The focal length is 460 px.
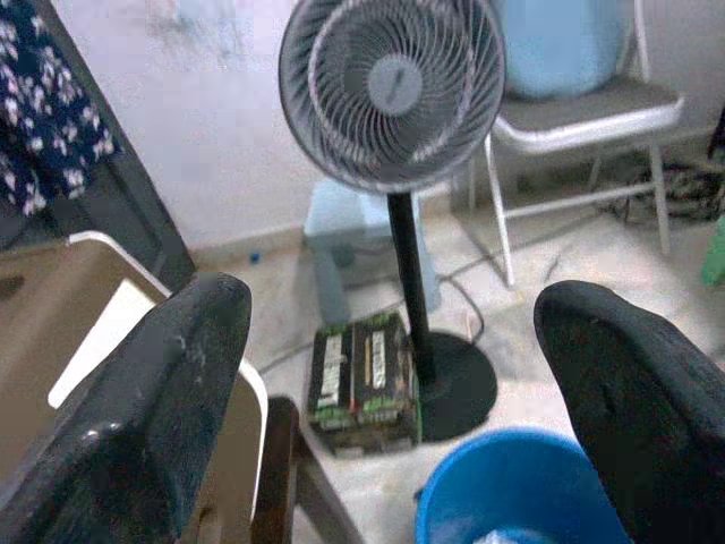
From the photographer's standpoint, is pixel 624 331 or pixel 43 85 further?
pixel 43 85

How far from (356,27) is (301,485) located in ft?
1.750

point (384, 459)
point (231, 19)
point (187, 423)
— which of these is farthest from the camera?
point (231, 19)

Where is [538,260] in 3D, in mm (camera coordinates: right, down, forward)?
(464, -33, 1221)

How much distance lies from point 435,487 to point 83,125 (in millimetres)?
978

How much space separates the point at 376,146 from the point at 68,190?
60.6 cm

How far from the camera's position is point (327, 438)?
2.804 feet

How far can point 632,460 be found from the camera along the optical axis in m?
0.070

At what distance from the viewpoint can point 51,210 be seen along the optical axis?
0.919 metres

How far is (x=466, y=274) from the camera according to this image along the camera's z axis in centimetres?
123.3

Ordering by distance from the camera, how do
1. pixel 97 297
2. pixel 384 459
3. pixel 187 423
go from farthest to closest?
1. pixel 384 459
2. pixel 97 297
3. pixel 187 423

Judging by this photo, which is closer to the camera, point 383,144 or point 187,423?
point 187,423

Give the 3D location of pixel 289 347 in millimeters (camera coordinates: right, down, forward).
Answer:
(-186, 186, 1150)

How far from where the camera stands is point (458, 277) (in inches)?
48.45

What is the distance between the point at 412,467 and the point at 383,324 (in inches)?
10.82

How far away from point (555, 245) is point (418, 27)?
0.908m

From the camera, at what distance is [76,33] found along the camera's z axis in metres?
1.092

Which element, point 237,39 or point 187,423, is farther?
point 237,39

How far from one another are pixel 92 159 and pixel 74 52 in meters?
0.317

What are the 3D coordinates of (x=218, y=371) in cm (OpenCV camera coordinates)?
(-2.6, 1.8, 8.2)

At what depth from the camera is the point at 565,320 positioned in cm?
9.0

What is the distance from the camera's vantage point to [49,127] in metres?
0.797

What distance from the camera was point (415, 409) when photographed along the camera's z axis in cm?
87.2
